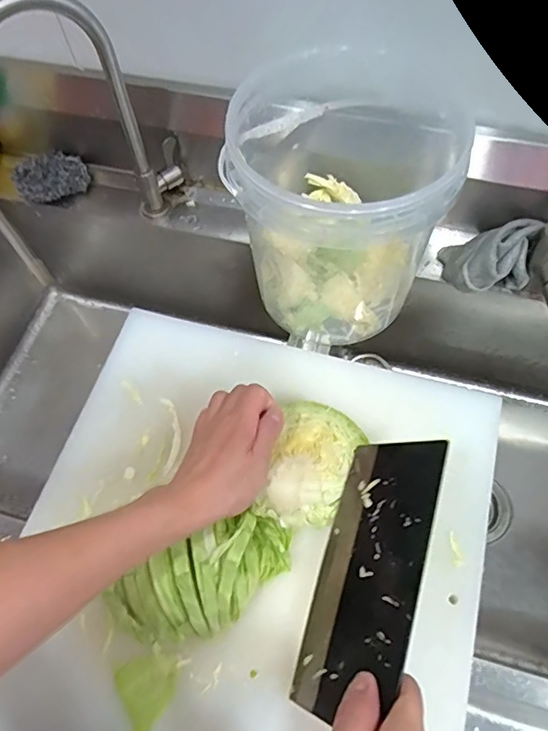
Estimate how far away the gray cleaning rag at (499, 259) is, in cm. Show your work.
Endpoints: (442, 278), (547, 223)
Real size ≈ 14.2 cm
Apparent size = sqrt((547 - 442)^2 + (278 - 223)^2) = 119 px
Focal length ≈ 520 px
Distance = focal length * real size / apparent size = 520 * 14.2 / 119 = 62.1 cm
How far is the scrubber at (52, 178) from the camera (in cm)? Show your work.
Endpoints: (13, 183), (89, 172)
Real size ≈ 11.0 cm
Apparent size = sqrt((89 - 13)^2 + (183 - 172)^2) = 77 px
Distance = focal length * real size / apparent size = 520 * 11.0 / 77 = 74.3 cm
